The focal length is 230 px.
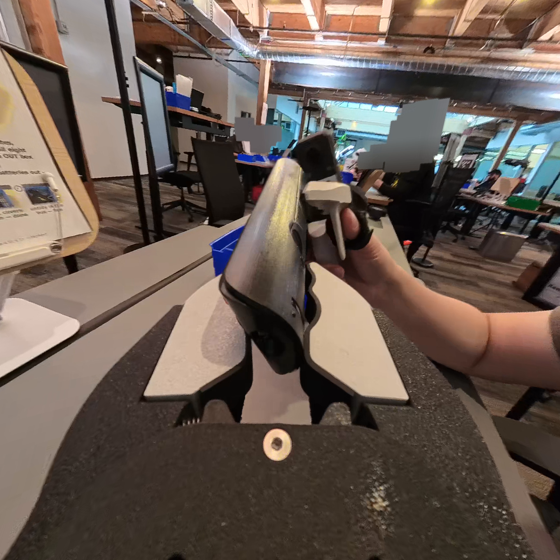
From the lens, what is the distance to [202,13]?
11.783 feet

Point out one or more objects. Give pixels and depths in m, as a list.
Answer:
- white stand [34, 331]: 0.333 m
- grey table [100, 278]: 0.476 m

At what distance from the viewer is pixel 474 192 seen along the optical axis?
13.934 feet

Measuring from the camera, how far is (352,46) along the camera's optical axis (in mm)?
4475

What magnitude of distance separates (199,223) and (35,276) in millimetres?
1701

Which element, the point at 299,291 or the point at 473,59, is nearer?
the point at 299,291

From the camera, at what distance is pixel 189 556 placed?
36 mm

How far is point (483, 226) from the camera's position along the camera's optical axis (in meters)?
4.813

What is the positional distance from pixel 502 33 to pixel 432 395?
6.651 meters

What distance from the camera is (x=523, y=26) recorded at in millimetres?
3739

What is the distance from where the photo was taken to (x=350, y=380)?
6.7cm

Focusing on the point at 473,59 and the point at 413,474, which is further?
the point at 473,59

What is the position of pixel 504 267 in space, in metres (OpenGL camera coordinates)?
(3.120, 0.176, -3.266)

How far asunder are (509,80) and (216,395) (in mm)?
6924

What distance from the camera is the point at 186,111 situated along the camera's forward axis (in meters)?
1.952

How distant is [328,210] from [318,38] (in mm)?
6468

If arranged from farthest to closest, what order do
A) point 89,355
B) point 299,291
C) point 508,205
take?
point 508,205
point 89,355
point 299,291

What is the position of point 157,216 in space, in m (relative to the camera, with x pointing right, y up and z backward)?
(-1.138, 0.584, -2.174)
